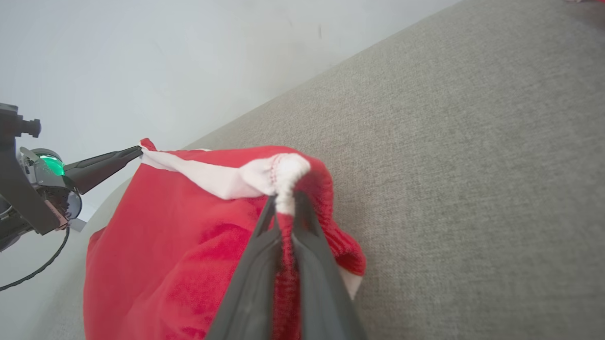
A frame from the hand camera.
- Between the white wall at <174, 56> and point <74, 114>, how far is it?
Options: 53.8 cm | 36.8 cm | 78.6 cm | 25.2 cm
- 36.8 cm
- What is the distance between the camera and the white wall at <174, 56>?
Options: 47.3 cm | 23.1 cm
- 47.3 cm
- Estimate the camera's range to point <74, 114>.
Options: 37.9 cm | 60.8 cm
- 60.8 cm
